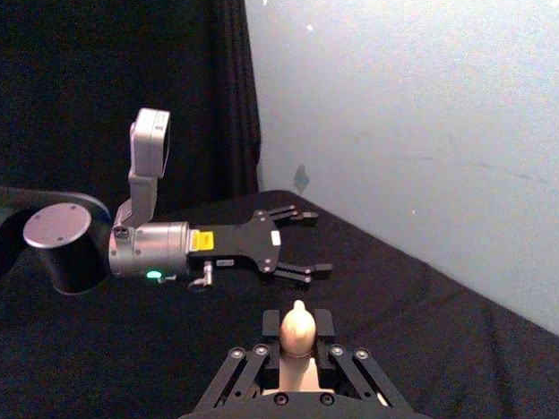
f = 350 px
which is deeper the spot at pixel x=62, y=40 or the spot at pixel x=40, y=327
The spot at pixel x=62, y=40, by depth.
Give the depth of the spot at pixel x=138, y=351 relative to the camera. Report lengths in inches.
It's 16.2 inches away.
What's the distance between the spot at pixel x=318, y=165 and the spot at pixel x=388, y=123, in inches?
Roughly 8.9 inches in a straight line.
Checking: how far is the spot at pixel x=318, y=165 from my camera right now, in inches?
That's 30.5 inches.
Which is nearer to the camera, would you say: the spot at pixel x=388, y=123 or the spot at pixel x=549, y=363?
The spot at pixel x=549, y=363 is closer to the camera.
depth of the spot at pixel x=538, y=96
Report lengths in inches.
Approximately 14.9 inches.
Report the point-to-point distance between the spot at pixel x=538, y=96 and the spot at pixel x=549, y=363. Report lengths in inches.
Around 11.4 inches, point to point.
